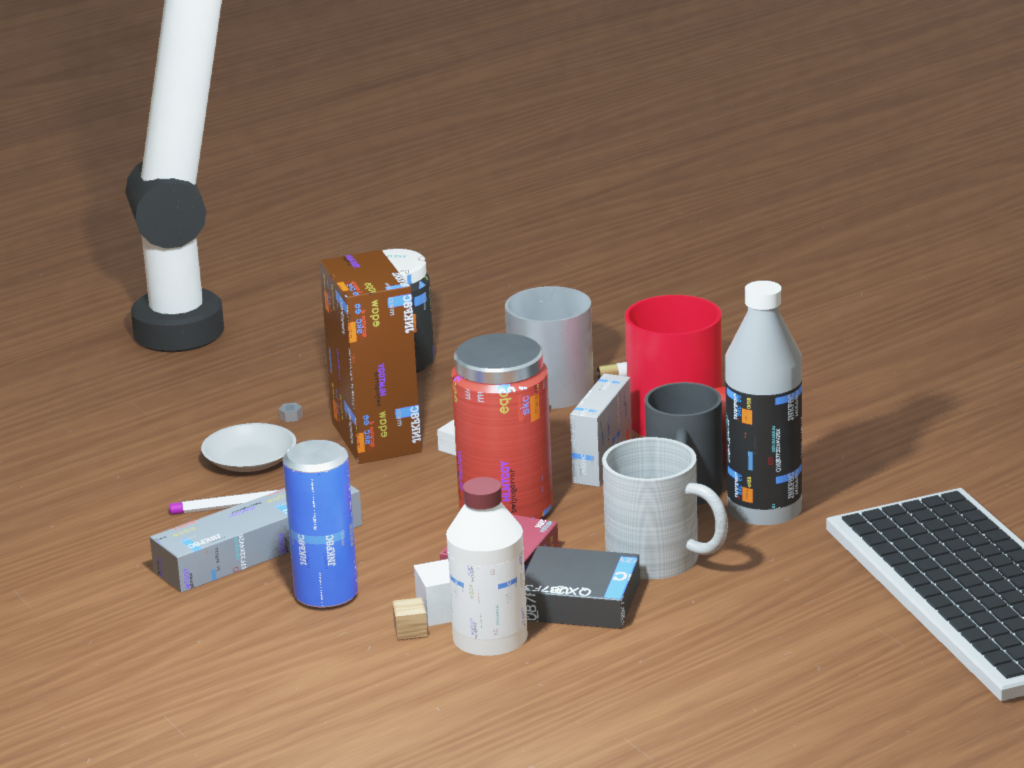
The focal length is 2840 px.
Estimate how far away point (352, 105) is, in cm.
343.2
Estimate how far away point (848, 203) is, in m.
3.08
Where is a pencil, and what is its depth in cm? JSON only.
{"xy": [213, 503], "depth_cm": 250.6}
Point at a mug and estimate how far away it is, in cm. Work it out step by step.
Position in the image: (558, 338)
Edges: (546, 287), (554, 408)
Size in pixels = sqrt((554 - 546)**2 + (408 - 287)**2) = 121 px
True size ~ 12.0 cm
Depth = focal length * true size / size in pixels = 2840 * 12.0 / 121 = 281.7 cm
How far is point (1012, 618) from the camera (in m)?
2.25
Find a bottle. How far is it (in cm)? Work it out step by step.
Position in the image: (763, 413)
Edges: (763, 281), (763, 524)
Size in pixels = 524 - 281 = 243 px
True size ~ 21.5 cm
Depth = focal length * true size / size in pixels = 2840 * 21.5 / 243 = 251.3 cm
